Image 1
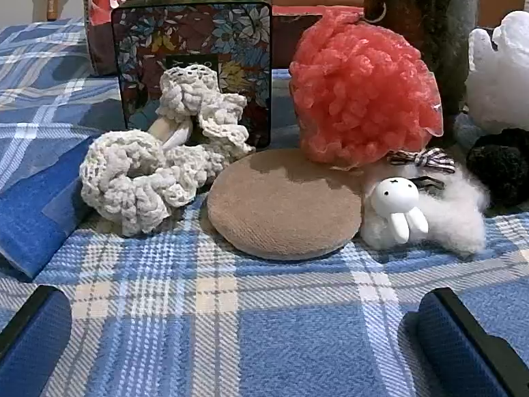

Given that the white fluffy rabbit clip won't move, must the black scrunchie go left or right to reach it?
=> left
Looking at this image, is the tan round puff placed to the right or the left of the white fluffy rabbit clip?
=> left
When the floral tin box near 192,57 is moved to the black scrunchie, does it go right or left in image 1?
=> right
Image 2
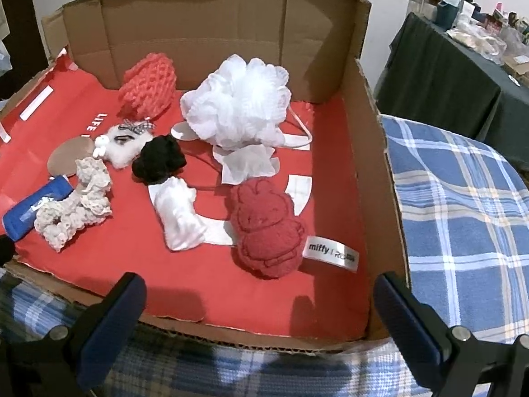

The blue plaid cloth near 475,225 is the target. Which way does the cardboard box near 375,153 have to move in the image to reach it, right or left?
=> right
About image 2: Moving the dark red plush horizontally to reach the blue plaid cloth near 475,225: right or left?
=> right
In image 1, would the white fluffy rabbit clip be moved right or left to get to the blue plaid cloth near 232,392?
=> left
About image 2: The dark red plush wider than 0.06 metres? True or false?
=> false
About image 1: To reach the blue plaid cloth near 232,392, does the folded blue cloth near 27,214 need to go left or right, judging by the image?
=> right
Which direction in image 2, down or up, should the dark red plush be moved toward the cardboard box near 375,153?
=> up
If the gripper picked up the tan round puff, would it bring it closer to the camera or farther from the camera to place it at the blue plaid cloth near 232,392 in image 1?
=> closer
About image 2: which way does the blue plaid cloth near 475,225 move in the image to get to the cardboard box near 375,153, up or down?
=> up
